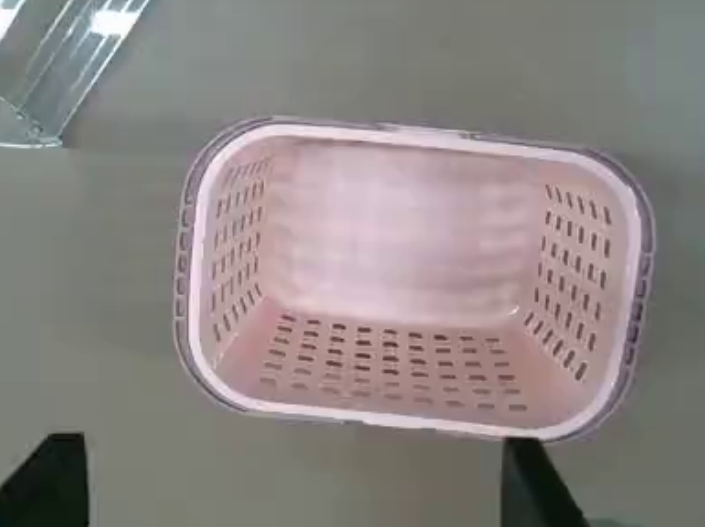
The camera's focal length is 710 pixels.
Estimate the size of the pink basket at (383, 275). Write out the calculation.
Physical size ≈ 29.9 cm
Opposite edges: (178, 255), (645, 301)
Apparent size = √((645 - 178)² + (301 - 255)²) = 469 px
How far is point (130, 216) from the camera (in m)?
0.634
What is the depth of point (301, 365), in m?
0.540
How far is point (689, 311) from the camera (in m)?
0.626
